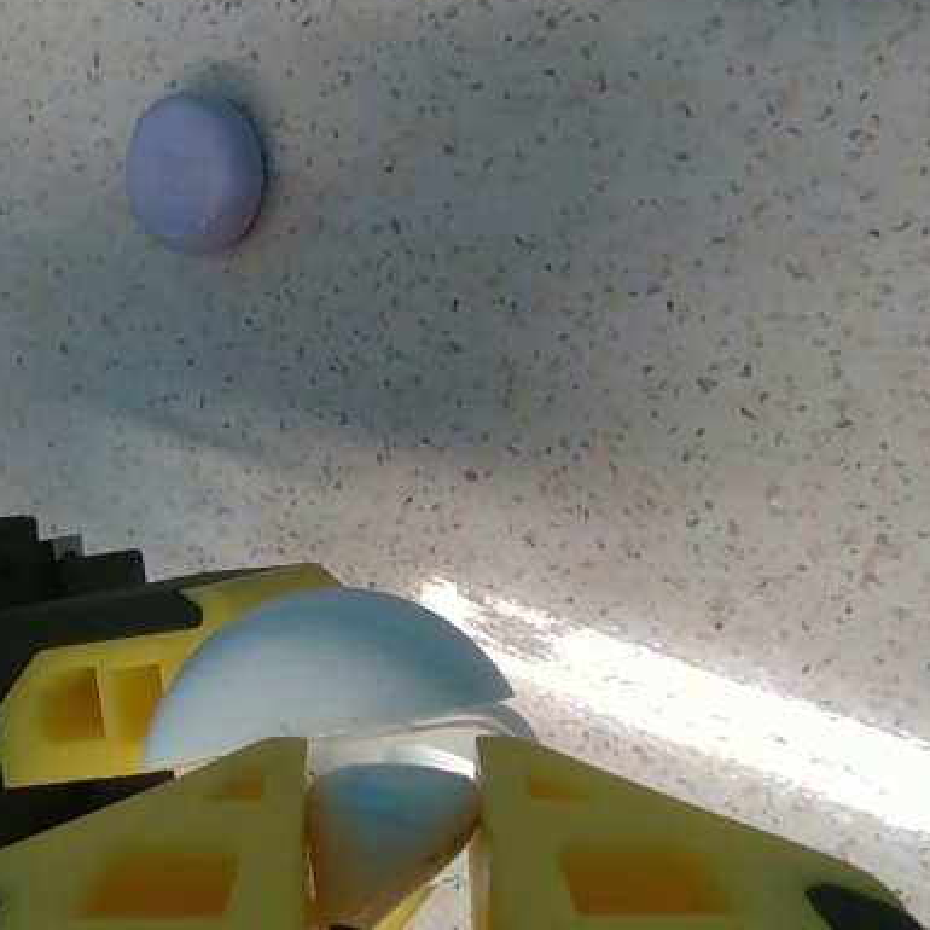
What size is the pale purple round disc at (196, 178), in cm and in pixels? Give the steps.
Real span ≈ 4.7 cm
Endpoints: (196, 93), (196, 252)
Apparent span = 252 - 93 = 159 px
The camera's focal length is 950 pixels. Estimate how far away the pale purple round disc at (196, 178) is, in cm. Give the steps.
Depth = focal length · real span / apparent span = 950 · 4.7 / 159 = 28.1 cm
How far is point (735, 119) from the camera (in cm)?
21.7
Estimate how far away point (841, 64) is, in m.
0.203
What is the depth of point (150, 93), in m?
0.315
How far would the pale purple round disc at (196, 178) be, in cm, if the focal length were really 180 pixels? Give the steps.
Depth = focal length · real span / apparent span = 180 · 4.7 / 159 = 5.3 cm
